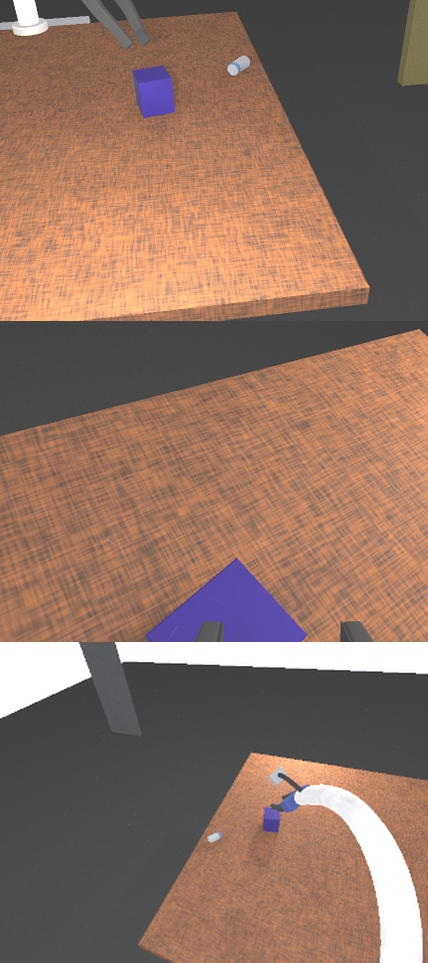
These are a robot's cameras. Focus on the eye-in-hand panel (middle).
Query: what is distance of the box near (246,628) to the camera
In cm, please. Just the number.
Result: 18.9
Query: Can you tell me whether pixel (99,440) or pixel (359,413) is closer to the camera?
Result: pixel (99,440)
Query: Is it pixel (111,598) or pixel (335,379) that's farther from the camera?
Result: pixel (335,379)
Query: What is the distance between the camera and pixel (270,389)? In cm, please. Just the number.
Result: 38.9
Query: How far back from the lens is pixel (244,377)? In cm, please. Just the number.
Result: 39.3
Query: How far apart, point to point, are pixel (111,598) and the box near (246,628)? In cm, please. Just the number.
Result: 10.9
